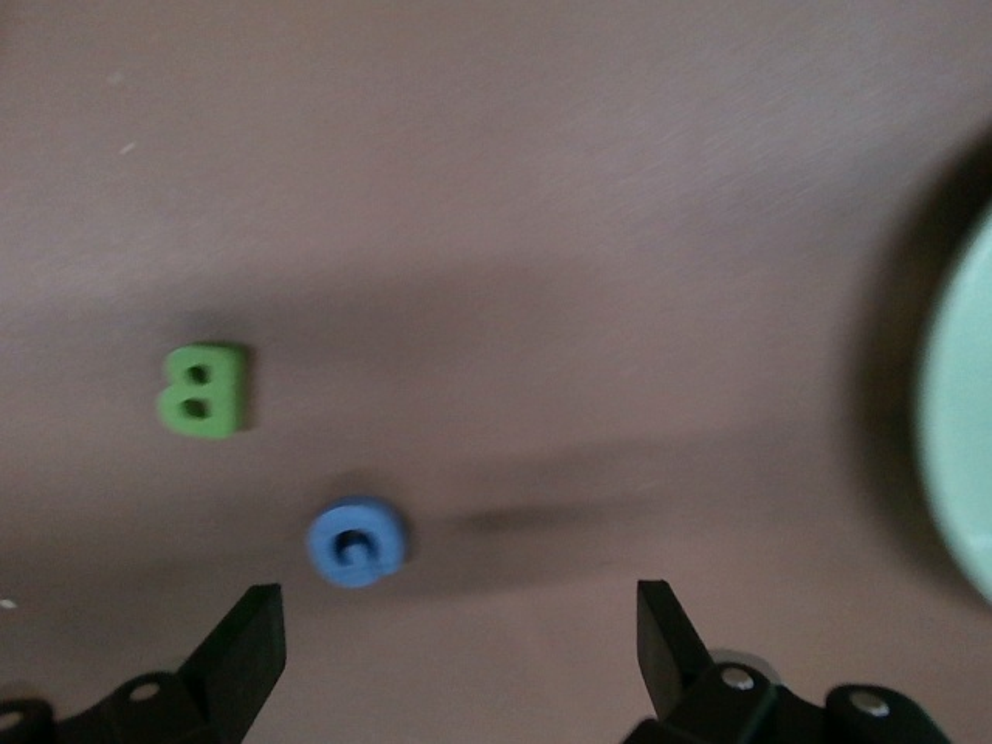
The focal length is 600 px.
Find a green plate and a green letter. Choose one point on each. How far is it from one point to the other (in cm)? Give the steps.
Green plate: pixel (955, 375), depth ≈ 18.6 cm
Green letter: pixel (202, 403), depth ≈ 20.4 cm
Difference in the image plane ≈ 24.5 cm
Depth difference = 20.4 - 18.6 = 1.8 cm
Distance = √(difference in the image plane² + depth difference²) = √(24.5² + 1.8²) = 24.6 cm
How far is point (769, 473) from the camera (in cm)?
20.5
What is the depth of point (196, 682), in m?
0.112
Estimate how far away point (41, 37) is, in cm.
18.2
